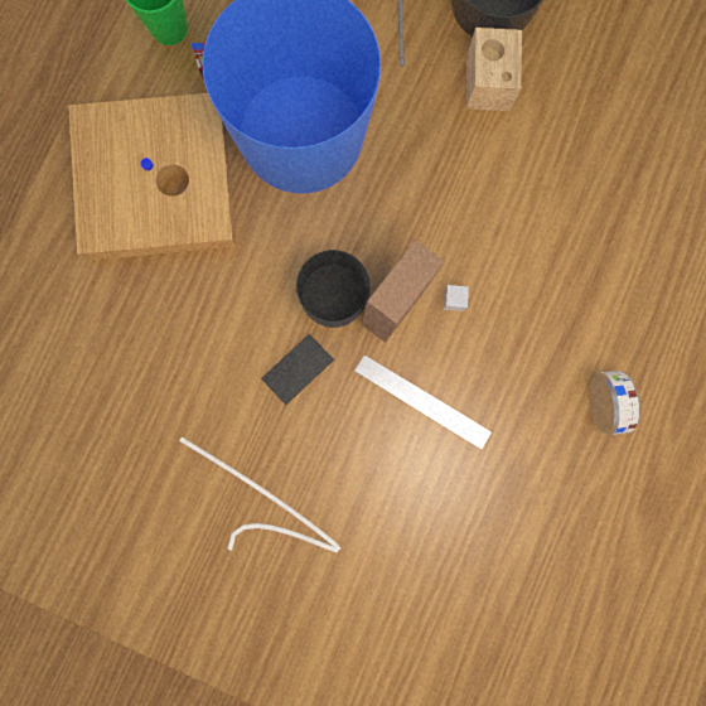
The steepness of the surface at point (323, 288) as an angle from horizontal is 0°.
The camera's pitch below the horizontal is 84°.
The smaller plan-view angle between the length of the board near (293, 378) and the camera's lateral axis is 44°.
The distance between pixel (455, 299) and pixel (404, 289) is 172 mm.
